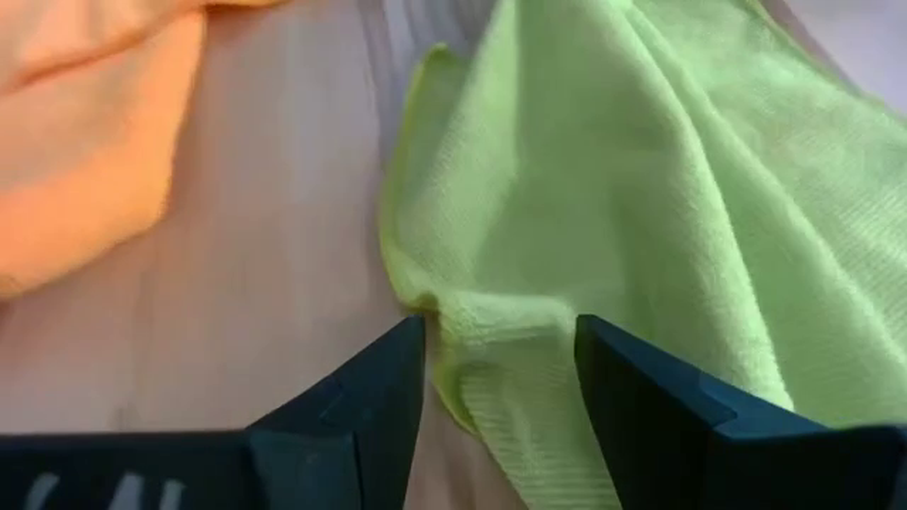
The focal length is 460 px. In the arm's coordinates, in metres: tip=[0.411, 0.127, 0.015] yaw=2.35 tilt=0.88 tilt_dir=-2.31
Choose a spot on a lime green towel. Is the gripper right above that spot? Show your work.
Lime green towel: pixel (646, 179)
Going straight down, the gripper lands at: (503, 356)
Offset right in the image ≈ 0.041 m
Offset up in the image ≈ 0.045 m
Image right, in the arm's axes = (cos(yaw), sin(yaw)) = (cos(2.35), sin(2.35)) = (-0.703, 0.711)
Image up, in the arm's axes = (-sin(yaw), cos(yaw)) = (-0.711, -0.703)
Move = offset right × image right + offset up × image up = 0.041 × (-0.703, 0.711) + 0.045 × (-0.711, -0.703) = (-0.061, -0.002) m
Goal = tip + move = (0.411, 0.127) + (-0.061, -0.002) = (0.350, 0.125) m
Distance to move = √((-0.061)² + (-0.002)²) = 0.061 m
Lined up (within 0.02 m)? 0.061 ≥ 0.02, so no
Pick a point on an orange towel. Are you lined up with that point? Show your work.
Orange towel: pixel (99, 55)
Going straight down, the gripper lands at: (503, 356)
Offset right in the image ≈ -0.156 m
Offset up in the image ≈ 0.122 m
Image right, in the arm's axes = (cos(yaw), sin(yaw)) = (cos(2.35), sin(2.35)) = (-0.703, 0.711)
Image up, in the arm's axes = (-sin(yaw), cos(yaw)) = (-0.711, -0.703)
Move = offset right × image right + offset up × image up = -0.156 × (-0.703, 0.711) + 0.122 × (-0.711, -0.703) = (0.023, -0.197) m
Goal = tip + move = (0.411, 0.127) + (0.023, -0.197) = (0.434, -0.070) m
Distance to move = √(0.023² + (-0.197)²) = 0.198 m
Lined up (within 0.02 m)? 0.198 ≥ 0.02, so no
